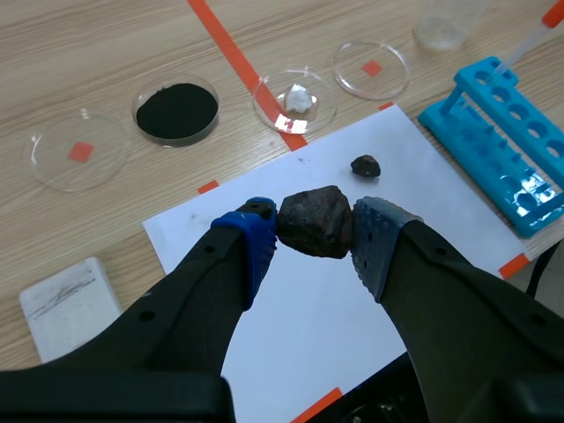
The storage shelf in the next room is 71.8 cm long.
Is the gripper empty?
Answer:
No, it is holding a dark chunk.
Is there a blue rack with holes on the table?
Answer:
Yes, there is a blue rack with holes.
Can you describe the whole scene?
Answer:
A gripper holds a dark, rock-like chunk above a white sheet on a light wooden table. Around the sheet are shallow clear dishes, one filled with dark material and one holding a whitish piece, along with a blue rack and a white block. Strips and squares of orange tape mark the table.
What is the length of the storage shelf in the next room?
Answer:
71.8 cm
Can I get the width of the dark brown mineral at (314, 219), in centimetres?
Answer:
roughly 3.1cm
